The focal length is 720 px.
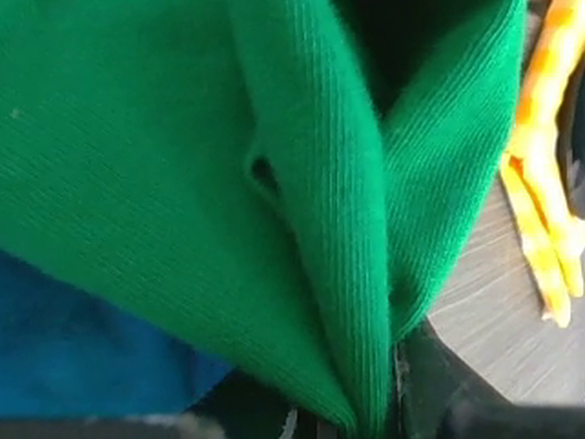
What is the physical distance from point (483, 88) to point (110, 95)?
5.5 centimetres

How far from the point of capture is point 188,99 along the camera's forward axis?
0.108 meters

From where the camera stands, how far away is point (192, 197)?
0.325 feet

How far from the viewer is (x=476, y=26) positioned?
10.3 centimetres

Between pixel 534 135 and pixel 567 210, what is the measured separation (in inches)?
4.03

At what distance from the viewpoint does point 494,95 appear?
10.5 cm

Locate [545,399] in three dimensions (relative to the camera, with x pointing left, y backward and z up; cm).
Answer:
(-24.6, -67.6, -17.5)

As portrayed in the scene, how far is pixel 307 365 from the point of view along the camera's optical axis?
3.55 inches

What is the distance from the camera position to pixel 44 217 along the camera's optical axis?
0.100 meters

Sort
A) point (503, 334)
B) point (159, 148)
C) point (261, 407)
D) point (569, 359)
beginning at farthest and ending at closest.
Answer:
point (569, 359) → point (503, 334) → point (159, 148) → point (261, 407)

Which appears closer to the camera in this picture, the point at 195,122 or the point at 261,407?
the point at 261,407

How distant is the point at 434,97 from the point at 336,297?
34 millimetres

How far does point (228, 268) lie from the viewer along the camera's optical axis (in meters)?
0.094

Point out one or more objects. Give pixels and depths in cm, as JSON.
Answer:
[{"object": "green t-shirt", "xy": [150, 157], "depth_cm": 10.2}]

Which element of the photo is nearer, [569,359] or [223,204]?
[223,204]

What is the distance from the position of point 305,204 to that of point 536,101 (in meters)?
0.447

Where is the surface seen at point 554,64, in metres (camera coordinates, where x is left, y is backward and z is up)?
(-0.194, -0.509, 0.115)

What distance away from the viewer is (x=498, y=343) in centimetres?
54.8
